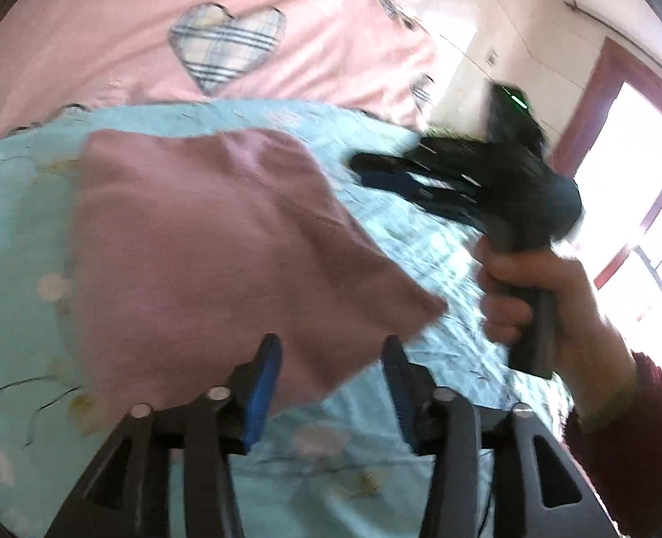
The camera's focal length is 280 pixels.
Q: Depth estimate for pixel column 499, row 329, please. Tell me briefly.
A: About 14.2 cm from the camera.
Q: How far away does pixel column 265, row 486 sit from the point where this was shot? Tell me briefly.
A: Approximately 13.2 cm.
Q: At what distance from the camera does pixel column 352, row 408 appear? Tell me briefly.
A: It's about 17.3 cm away.
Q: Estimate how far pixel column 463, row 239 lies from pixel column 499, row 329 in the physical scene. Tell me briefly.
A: Roughly 24.7 cm in a straight line.
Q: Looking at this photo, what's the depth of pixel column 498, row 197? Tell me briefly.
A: The camera is 14.2 cm from pixel column 498, row 197.
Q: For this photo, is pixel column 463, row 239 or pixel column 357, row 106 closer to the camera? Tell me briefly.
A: That's pixel column 463, row 239.
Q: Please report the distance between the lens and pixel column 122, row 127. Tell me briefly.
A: I'd say 26.9 cm.
